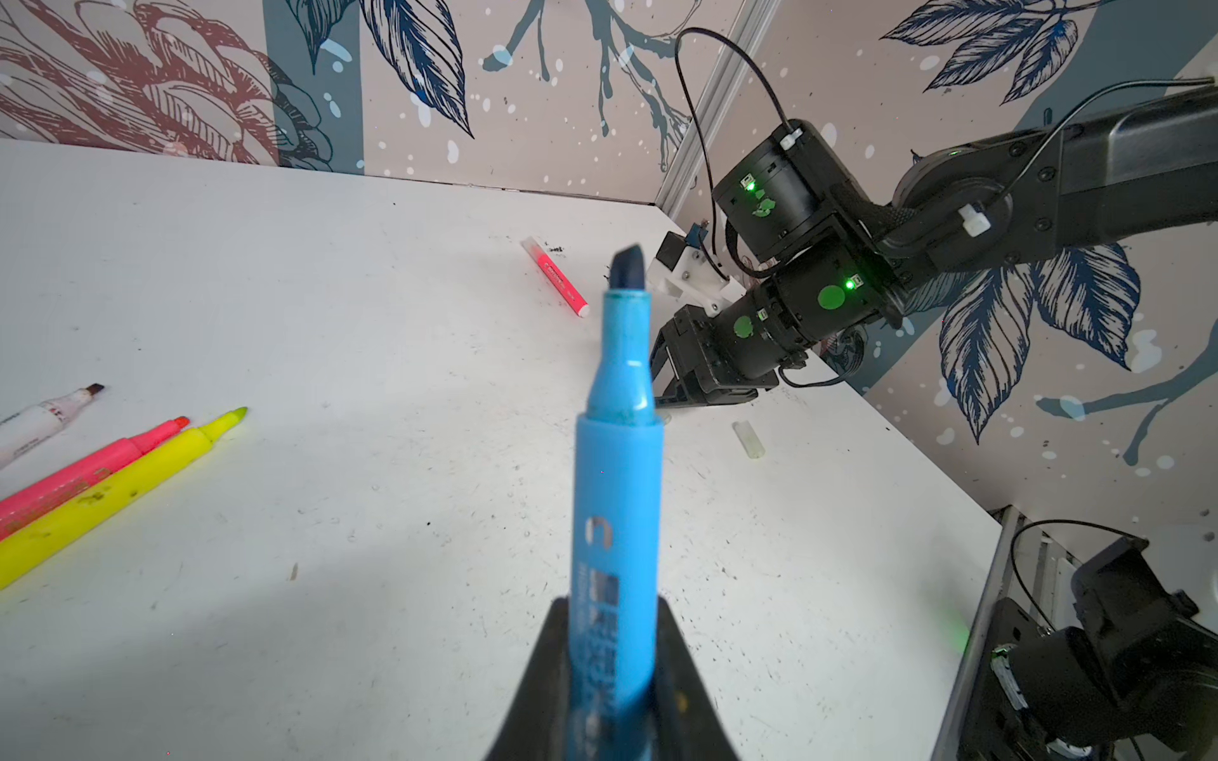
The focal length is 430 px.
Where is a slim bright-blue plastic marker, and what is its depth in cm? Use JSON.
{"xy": [628, 651], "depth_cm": 6.2}
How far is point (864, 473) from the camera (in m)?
0.49
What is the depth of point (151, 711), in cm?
17.2
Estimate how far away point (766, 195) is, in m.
0.27
